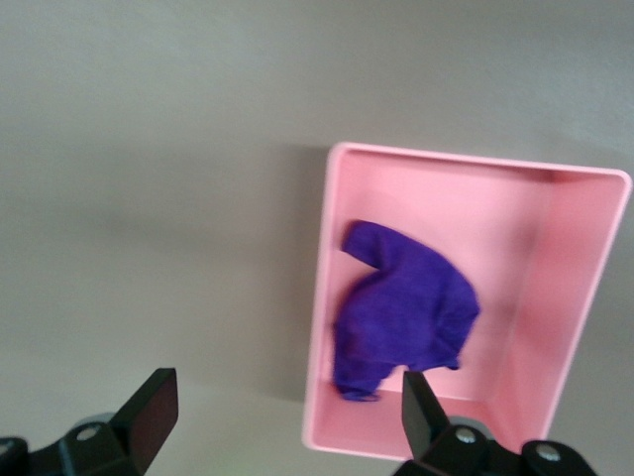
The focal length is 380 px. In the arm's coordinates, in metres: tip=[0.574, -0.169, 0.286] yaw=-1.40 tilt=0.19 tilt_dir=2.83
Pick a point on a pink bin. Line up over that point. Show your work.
Pink bin: at (322, 297)
Where the gripper would land: (323, 247)
Gap right in the image ≈ -0.002 m
Gap up in the image ≈ -0.050 m
Image right, in the arm's axes = (cos(yaw), sin(yaw)) = (cos(-1.40), sin(-1.40)) = (0.170, -0.985)
Image up, in the arm's axes = (-sin(yaw), cos(yaw)) = (0.985, 0.170)
Move = gap right × image right + gap up × image up = -0.002 × (0.170, -0.985) + (-0.050) × (0.985, 0.170) = (-0.050, -0.007) m
Target = tip + move = (0.574, -0.169) + (-0.050, -0.007) = (0.524, -0.176) m
Distance to move = √((-0.050)² + (-0.007)²) = 0.050 m
Lined up before the move (within 0.02 m)? 0.050 ≥ 0.02, so no
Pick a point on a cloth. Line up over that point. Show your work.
Cloth: at (402, 318)
Where the gripper would land: (323, 247)
Gap right in the image ≈ 0.083 m
Gap up in the image ≈ -0.101 m
Image right, in the arm's axes = (cos(yaw), sin(yaw)) = (cos(-1.40), sin(-1.40)) = (0.170, -0.985)
Image up, in the arm's axes = (-sin(yaw), cos(yaw)) = (0.985, 0.170)
Move = gap right × image right + gap up × image up = 0.083 × (0.170, -0.985) + (-0.101) × (0.985, 0.170) = (-0.085, -0.099) m
Target = tip + move = (0.574, -0.169) + (-0.085, -0.099) = (0.489, -0.268) m
Distance to move = √((-0.085)² + (-0.099)²) = 0.130 m
Lined up before the move (within 0.02 m)? 0.130 ≥ 0.02, so no
